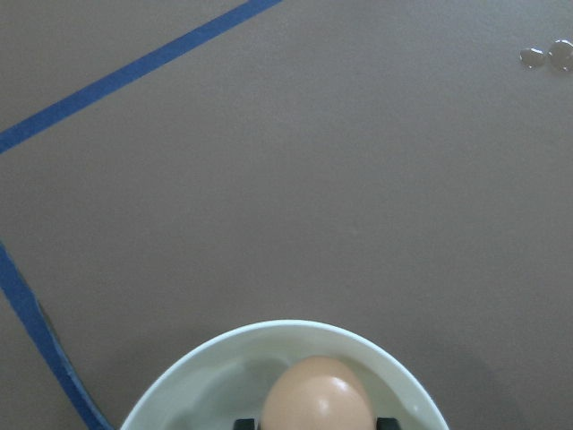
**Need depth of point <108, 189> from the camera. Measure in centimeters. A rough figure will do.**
20

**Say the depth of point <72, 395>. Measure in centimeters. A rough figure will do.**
17

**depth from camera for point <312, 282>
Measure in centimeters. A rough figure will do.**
20

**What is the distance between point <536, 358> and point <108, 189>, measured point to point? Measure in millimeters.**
224

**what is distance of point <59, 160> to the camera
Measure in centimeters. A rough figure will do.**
20

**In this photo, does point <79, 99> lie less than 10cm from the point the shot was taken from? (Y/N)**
N.

